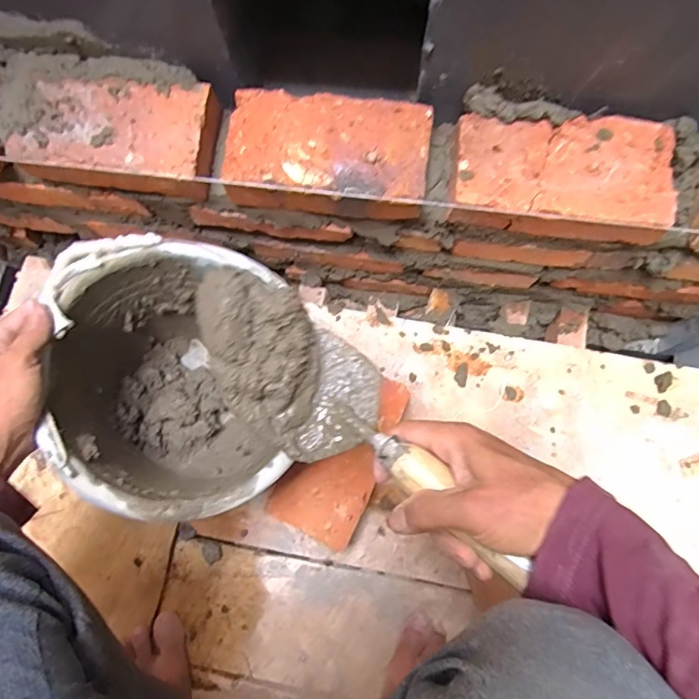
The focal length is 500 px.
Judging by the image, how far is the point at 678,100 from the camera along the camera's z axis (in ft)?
1.46

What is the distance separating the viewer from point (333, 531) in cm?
53.3

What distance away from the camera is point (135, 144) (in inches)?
18.84

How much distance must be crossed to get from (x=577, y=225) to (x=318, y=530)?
398 mm

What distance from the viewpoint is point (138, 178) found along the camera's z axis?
48.2cm

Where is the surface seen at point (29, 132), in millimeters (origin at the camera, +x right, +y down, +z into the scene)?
(-303, -206, 477)

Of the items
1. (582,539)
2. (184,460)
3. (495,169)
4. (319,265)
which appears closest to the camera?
(582,539)

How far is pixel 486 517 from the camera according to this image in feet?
0.94

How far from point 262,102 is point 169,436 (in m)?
0.37

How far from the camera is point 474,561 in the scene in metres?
0.32

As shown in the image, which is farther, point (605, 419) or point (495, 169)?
point (605, 419)

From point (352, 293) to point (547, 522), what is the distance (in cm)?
46.8

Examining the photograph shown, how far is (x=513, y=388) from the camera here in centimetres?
61.2

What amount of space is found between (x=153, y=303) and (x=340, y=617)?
1.318 ft

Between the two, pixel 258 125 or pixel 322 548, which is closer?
pixel 258 125

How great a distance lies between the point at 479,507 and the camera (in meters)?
0.29

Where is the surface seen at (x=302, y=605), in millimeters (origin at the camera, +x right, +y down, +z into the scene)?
(-53, 289, 568)

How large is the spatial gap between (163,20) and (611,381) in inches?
23.77

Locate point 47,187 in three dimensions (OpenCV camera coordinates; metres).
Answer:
(-0.322, -0.173, 0.537)

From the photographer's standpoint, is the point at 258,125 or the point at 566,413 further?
the point at 566,413

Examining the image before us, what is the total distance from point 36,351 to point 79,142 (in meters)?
0.21

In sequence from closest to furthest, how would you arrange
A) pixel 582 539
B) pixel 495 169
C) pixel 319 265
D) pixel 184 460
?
pixel 582 539 → pixel 495 169 → pixel 184 460 → pixel 319 265

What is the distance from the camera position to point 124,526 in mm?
586
